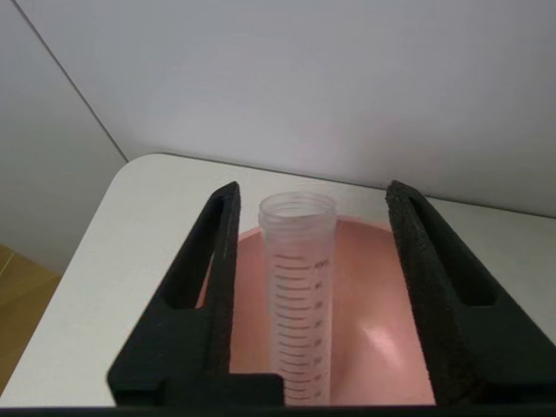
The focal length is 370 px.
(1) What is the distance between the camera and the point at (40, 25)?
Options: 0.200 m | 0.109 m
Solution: 0.200 m
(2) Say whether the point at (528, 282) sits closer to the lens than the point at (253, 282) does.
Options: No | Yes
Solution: No
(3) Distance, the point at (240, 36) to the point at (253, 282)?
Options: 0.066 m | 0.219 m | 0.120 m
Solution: 0.120 m
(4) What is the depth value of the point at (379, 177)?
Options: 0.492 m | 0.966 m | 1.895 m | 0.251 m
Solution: 0.251 m
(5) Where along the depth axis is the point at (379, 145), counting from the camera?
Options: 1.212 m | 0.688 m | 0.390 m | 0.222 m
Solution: 0.222 m
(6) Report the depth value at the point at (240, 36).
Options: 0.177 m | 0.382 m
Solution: 0.177 m
